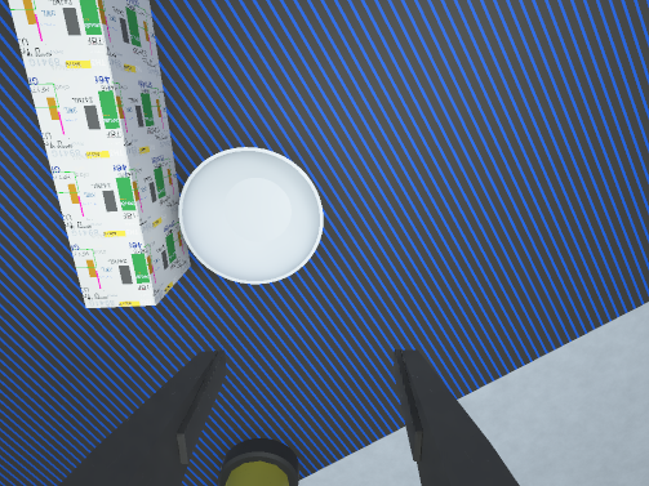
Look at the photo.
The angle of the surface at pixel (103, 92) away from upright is 90°.
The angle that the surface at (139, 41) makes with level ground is 90°.
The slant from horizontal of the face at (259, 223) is 0°.
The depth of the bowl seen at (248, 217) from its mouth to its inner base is 2.7 centimeters.
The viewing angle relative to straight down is 21°.
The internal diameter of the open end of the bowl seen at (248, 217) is 11.5 centimeters.
